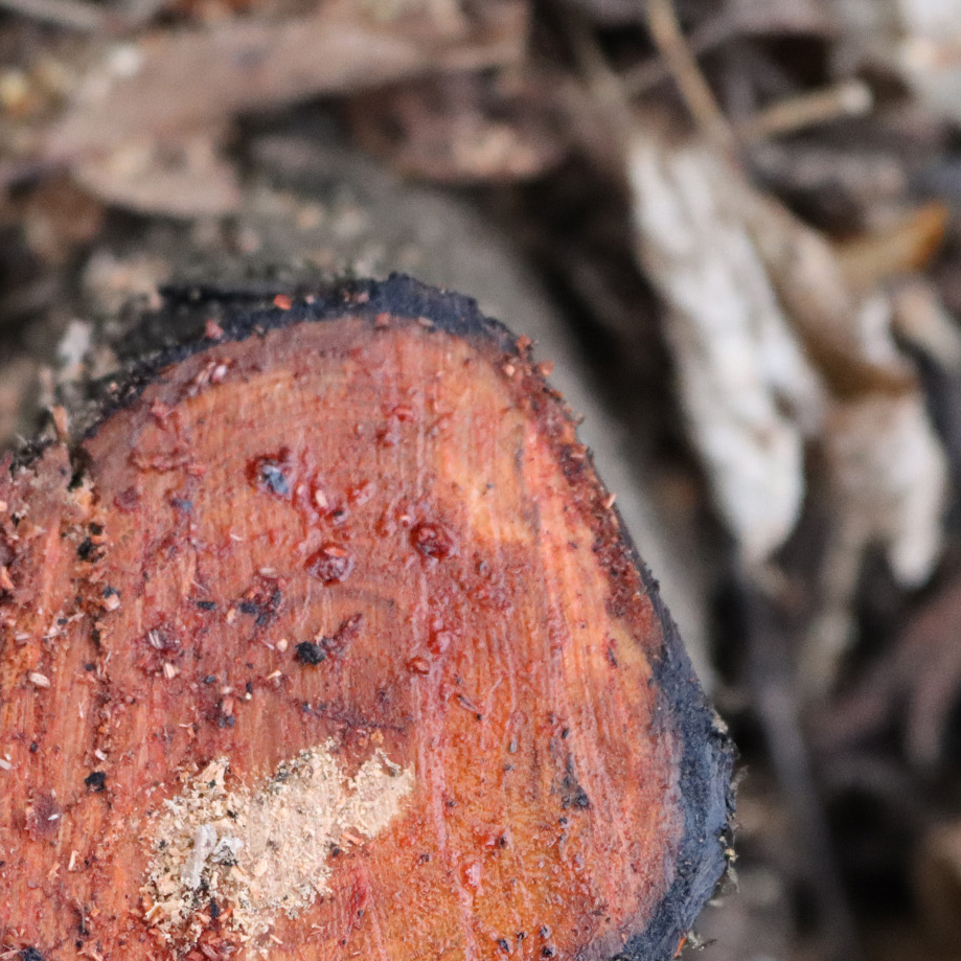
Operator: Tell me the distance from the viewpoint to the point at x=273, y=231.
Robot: Estimated at 5.8 in.
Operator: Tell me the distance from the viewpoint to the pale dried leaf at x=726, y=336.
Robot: Estimated at 6.5 in.
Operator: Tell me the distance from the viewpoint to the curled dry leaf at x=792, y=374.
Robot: Estimated at 6.6 in.
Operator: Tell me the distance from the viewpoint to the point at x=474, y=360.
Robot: Estimated at 4.8 in.
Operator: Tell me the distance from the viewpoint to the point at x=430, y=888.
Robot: Estimated at 4.7 in.
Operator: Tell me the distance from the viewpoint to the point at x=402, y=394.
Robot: Estimated at 4.8 in.
